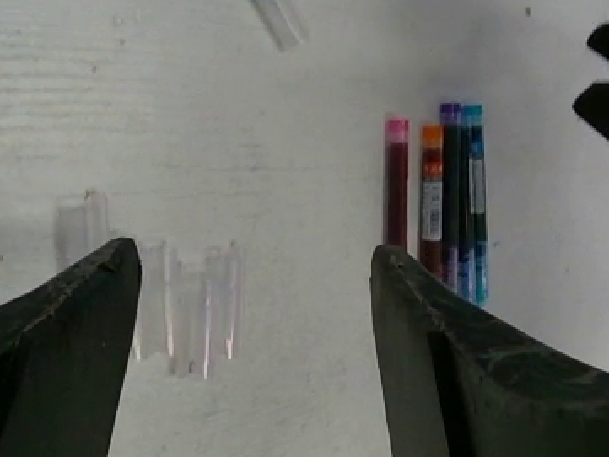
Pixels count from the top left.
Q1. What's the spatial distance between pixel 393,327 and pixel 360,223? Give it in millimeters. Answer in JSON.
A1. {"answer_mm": 200}

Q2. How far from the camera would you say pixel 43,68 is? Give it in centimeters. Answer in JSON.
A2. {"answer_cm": 20}

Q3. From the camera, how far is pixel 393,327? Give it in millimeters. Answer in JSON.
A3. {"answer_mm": 118}

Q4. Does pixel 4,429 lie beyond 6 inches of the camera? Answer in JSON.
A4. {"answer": false}

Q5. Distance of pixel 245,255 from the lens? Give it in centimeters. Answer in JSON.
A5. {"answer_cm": 27}

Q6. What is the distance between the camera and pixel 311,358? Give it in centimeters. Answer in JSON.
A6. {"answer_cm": 31}

